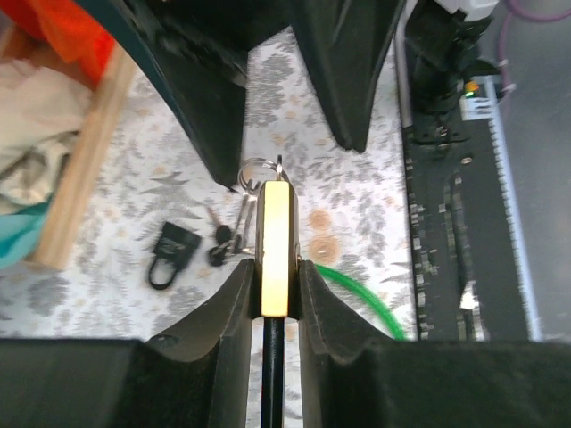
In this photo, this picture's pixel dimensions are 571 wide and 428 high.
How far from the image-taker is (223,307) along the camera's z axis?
3.73 inches

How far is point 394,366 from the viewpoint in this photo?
0.107 feet

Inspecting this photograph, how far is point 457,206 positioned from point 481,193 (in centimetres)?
3.7

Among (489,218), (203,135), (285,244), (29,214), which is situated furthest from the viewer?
(29,214)

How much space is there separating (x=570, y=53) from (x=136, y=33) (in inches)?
25.61

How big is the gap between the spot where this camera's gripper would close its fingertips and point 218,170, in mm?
55

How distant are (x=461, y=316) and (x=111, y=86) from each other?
1.980ft

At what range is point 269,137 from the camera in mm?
576

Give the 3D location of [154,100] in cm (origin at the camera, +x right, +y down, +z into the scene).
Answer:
(-21.6, -18.7, 63.0)

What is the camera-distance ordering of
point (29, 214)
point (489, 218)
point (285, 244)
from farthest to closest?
point (29, 214)
point (489, 218)
point (285, 244)

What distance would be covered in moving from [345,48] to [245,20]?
0.083m

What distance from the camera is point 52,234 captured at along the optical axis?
0.512m

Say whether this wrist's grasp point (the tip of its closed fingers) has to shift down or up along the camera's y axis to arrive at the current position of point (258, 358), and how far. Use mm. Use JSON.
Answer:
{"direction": "down", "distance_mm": 152}

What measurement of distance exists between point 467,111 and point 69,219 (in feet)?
1.928

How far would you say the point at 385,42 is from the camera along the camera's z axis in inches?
5.51

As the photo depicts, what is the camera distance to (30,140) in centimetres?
51.7

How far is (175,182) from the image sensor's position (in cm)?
56.9

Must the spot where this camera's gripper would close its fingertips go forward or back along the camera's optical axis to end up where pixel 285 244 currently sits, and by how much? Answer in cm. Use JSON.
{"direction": "back", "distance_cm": 2.4}

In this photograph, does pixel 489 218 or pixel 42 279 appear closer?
pixel 489 218

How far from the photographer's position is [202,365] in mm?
43

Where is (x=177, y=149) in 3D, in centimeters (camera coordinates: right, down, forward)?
(-16.6, -9.9, 59.0)

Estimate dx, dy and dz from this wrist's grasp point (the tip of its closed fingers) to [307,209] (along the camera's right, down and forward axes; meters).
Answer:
(0.033, -0.026, 0.378)

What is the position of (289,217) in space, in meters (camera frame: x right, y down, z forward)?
(0.001, 0.001, 0.128)

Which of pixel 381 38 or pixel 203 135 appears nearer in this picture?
pixel 381 38

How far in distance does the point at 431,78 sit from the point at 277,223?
47.8 cm

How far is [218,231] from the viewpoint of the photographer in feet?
1.728

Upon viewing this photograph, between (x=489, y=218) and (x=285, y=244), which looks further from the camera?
(x=489, y=218)
